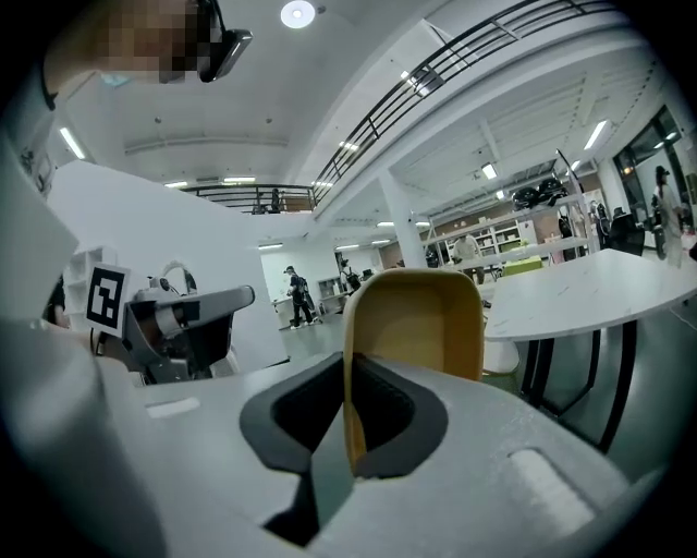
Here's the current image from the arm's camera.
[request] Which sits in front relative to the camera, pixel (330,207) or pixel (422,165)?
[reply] The nearer one is pixel (422,165).
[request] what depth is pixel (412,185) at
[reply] 3.04 metres or so.
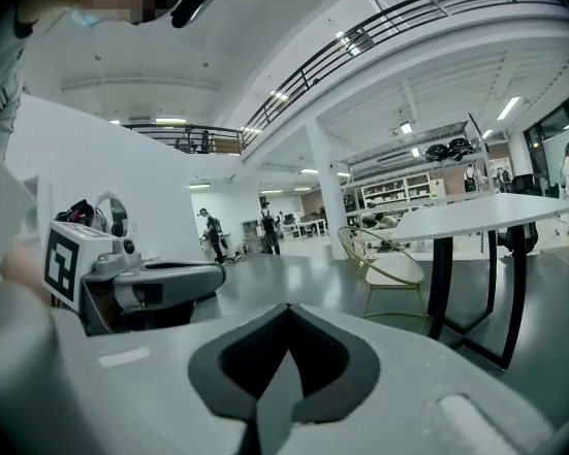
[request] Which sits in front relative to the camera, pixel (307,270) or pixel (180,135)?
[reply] The nearer one is pixel (307,270).
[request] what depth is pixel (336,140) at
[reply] 3.32 metres or so.
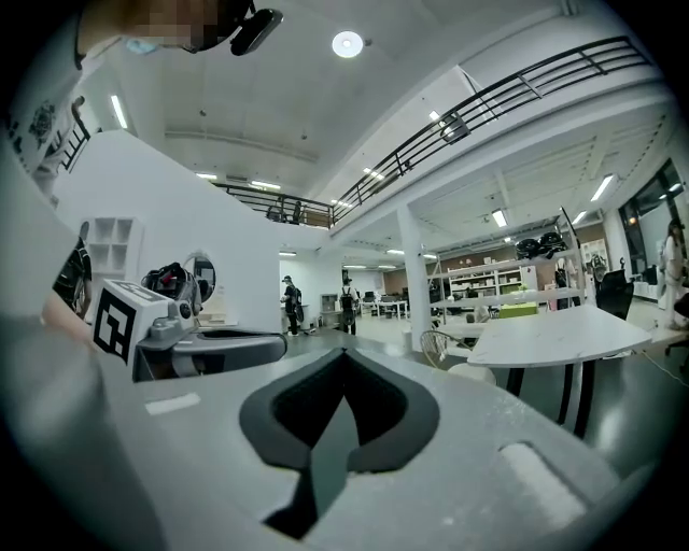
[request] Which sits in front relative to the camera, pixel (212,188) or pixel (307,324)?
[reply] The nearer one is pixel (212,188).
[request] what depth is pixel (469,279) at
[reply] 5.12 metres or so.
